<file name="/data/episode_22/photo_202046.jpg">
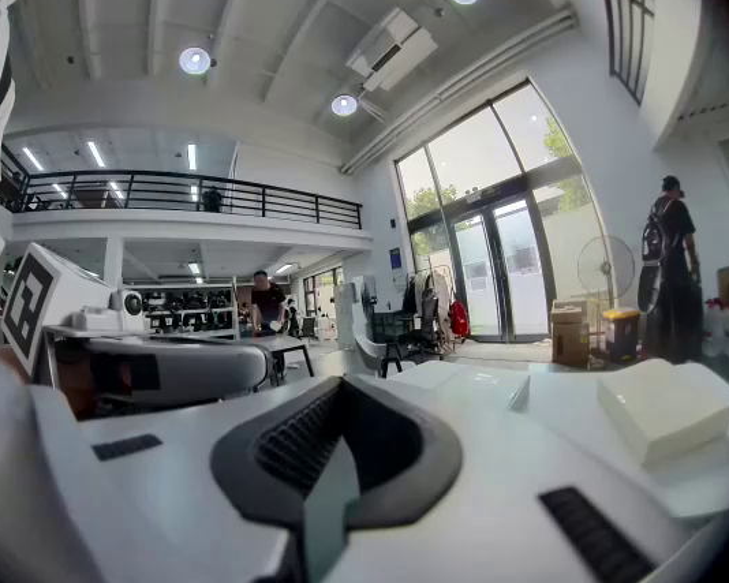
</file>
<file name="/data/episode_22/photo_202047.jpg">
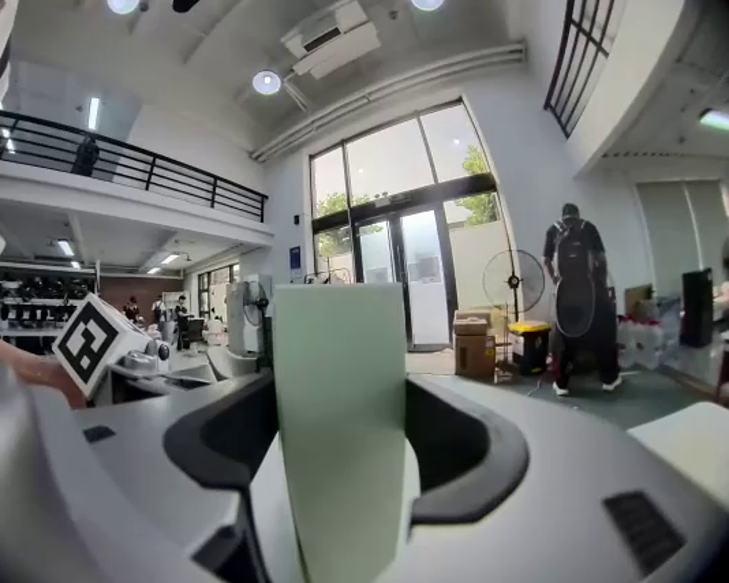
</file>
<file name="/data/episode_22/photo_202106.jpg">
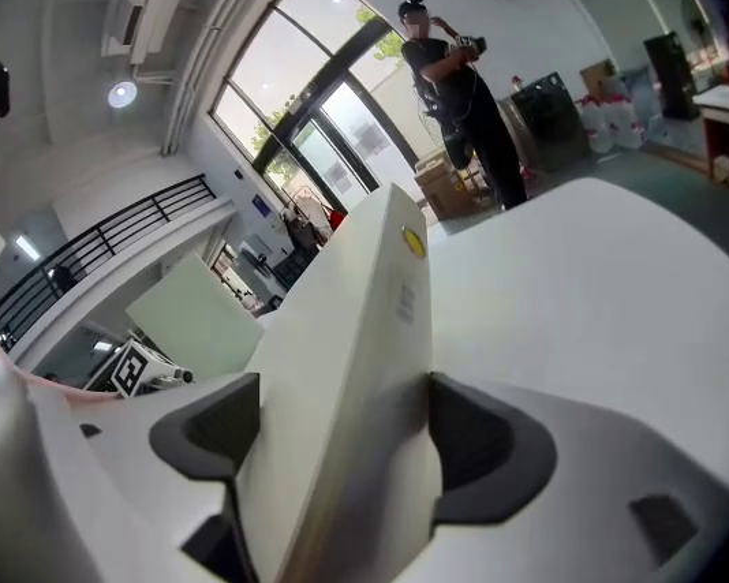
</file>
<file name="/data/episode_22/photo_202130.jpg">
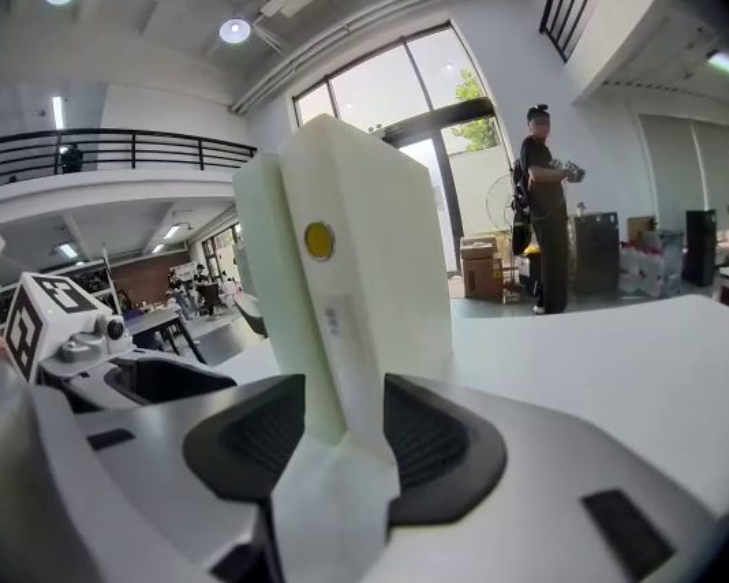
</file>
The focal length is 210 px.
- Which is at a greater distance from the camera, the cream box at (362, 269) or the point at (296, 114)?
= point at (296, 114)
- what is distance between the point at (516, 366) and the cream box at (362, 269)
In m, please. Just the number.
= 0.32
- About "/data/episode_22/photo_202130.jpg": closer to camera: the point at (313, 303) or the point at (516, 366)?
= point at (313, 303)
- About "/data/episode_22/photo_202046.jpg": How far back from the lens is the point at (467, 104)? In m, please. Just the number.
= 2.87
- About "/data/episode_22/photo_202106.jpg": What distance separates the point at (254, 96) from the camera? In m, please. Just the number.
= 2.44
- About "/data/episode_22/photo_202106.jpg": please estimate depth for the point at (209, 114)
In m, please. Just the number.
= 2.70
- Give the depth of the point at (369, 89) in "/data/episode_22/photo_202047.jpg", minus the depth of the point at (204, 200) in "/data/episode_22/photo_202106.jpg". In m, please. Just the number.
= -0.82
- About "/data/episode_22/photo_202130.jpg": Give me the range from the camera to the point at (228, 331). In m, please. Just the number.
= 3.08
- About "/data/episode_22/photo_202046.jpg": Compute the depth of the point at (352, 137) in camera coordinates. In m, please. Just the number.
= 4.95
